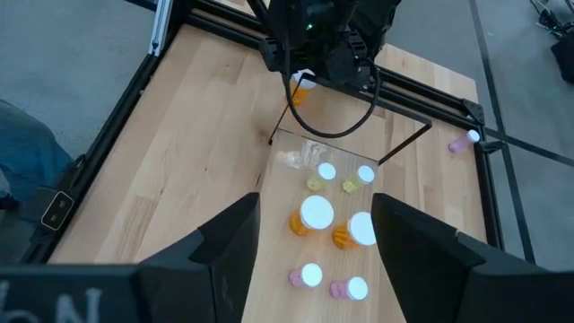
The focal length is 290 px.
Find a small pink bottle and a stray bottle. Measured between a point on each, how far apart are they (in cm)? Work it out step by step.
Small pink bottle: pixel (469, 139), depth ≈ 61.9 cm
Stray bottle: pixel (311, 216), depth ≈ 37.5 cm
Gap in the image plane ≈ 38.0 cm
Depth gap = 61.9 − 37.5 = 24.4 cm
Total distance = √(gap in the image plane² + depth gap²) = √(38.0² + 24.4²) = 45.2 cm
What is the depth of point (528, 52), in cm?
278.4
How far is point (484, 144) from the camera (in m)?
0.666
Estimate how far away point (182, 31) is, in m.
0.589
